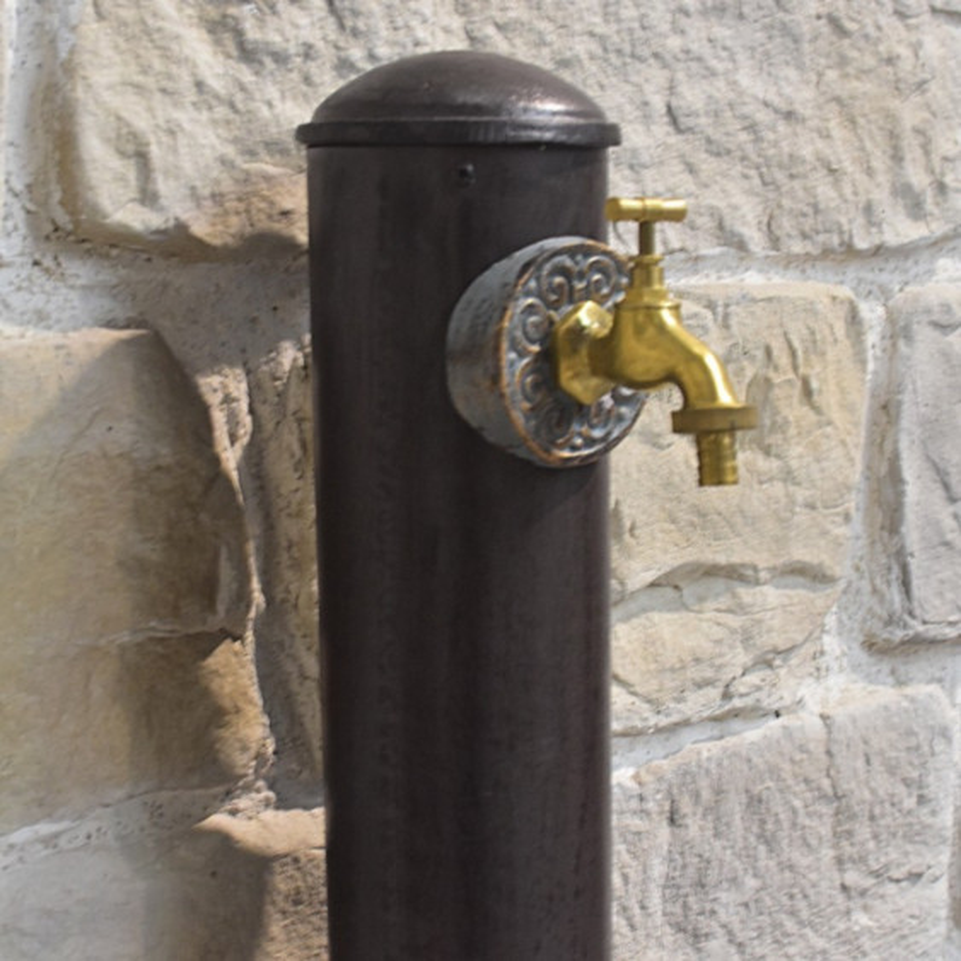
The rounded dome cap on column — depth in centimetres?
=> 100.2 cm.
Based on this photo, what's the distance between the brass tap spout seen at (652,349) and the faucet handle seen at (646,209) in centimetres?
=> 6.9 cm.
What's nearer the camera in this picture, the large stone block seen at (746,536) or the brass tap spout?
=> The brass tap spout.
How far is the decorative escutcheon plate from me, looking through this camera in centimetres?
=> 99.6 cm.
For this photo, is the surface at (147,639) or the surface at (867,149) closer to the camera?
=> The surface at (147,639).
